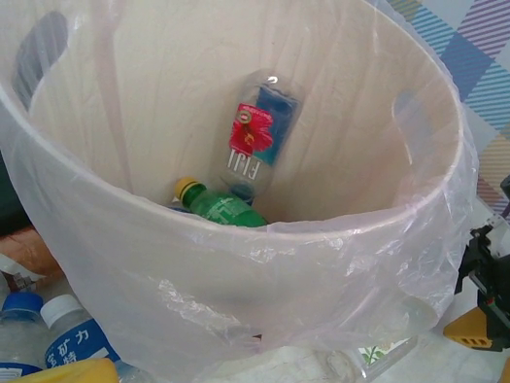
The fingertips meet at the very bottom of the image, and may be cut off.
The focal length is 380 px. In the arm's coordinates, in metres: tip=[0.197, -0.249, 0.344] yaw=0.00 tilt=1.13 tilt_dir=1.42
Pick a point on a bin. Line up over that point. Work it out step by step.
Bin: pixel (321, 243)
Going straight down, the gripper lands: below the image
Gap right in the image ≈ 0.013 m
Gap up in the image ≈ 0.061 m
Image right, in the arm's axes = (cos(yaw), sin(yaw)) = (cos(0.00), sin(0.00)) = (1.000, 0.000)
Image up, in the arm's axes = (-sin(yaw), cos(yaw)) = (0.000, 1.000)
Move = gap right × image right + gap up × image up = 0.013 × (1.000, 0.000) + 0.061 × (0.000, 1.000) = (0.013, 0.061) m
New position = tip + move = (0.197, -0.249) + (0.013, 0.061) = (0.210, -0.188) m
Distance to move = √(0.013² + 0.061²) = 0.062 m
Lined up before the move (within 0.02 m)? 0.062 ≥ 0.02, so no
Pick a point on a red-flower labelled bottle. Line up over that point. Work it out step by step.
Red-flower labelled bottle: pixel (255, 131)
Going straight down, the gripper lands: below the image
Gap right in the image ≈ -0.006 m
Gap up in the image ≈ 0.262 m
Image right, in the arm's axes = (cos(yaw), sin(yaw)) = (cos(0.00), sin(0.00)) = (1.000, 0.000)
Image up, in the arm's axes = (-sin(yaw), cos(yaw)) = (0.000, 1.000)
Move = gap right × image right + gap up × image up = -0.006 × (1.000, 0.000) + 0.262 × (0.000, 1.000) = (-0.006, 0.262) m
New position = tip + move = (0.197, -0.249) + (-0.006, 0.262) = (0.191, 0.013) m
Distance to move = √((-0.006)² + 0.262²) = 0.262 m
Lined up before the move (within 0.02 m)? 0.262 ≥ 0.02, so no
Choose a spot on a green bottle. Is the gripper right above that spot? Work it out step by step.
Green bottle: pixel (222, 206)
Going straight down, the gripper lands: below the image
Gap right in the image ≈ -0.022 m
Gap up in the image ≈ 0.228 m
Image right, in the arm's axes = (cos(yaw), sin(yaw)) = (cos(0.00), sin(0.00)) = (1.000, 0.000)
Image up, in the arm's axes = (-sin(yaw), cos(yaw)) = (0.000, 1.000)
Move = gap right × image right + gap up × image up = -0.022 × (1.000, 0.000) + 0.228 × (0.000, 1.000) = (-0.022, 0.228) m
New position = tip + move = (0.197, -0.249) + (-0.022, 0.228) = (0.175, -0.021) m
Distance to move = √((-0.022)² + 0.228²) = 0.229 m
Lined up (within 0.02 m)? 0.229 ≥ 0.02, so no
